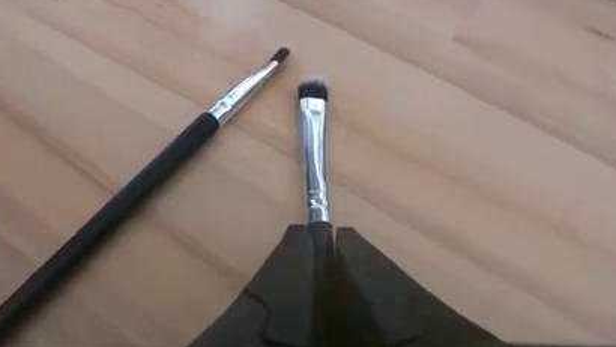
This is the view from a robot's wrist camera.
Prompt: Order the spot at (588, 80) and the spot at (364, 250) by distance to the camera: which is closest?
Response: The spot at (364, 250).

Prompt: In this picture, how far from the camera is the spot at (292, 108)?
Response: ~84 mm.

Prompt: Let me know the depth of the spot at (386, 232).
Response: ~76 mm.

Prompt: If I'm looking through this camera, how far away is the spot at (392, 171)?
Response: ~82 mm.

Prompt: What's the camera's distance to the spot at (220, 138)?
Response: ~80 mm.

